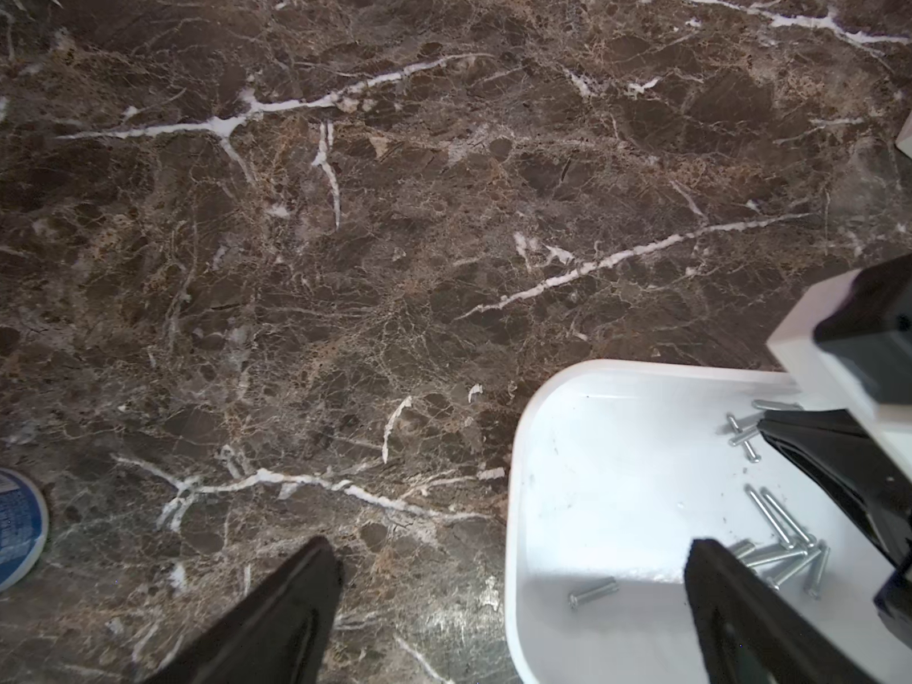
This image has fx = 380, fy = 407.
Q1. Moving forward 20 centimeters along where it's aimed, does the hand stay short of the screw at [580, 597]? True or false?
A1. false

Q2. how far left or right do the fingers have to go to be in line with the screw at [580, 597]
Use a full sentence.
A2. The arm's lateral step to align the jaws with the screw at [580, 597] is 4.2 centimeters right.

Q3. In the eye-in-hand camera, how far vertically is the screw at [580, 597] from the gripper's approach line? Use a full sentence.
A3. For the arm to point straight at the screw at [580, 597], its up/down shift in the gripper's own frame is 15.6 centimeters down.

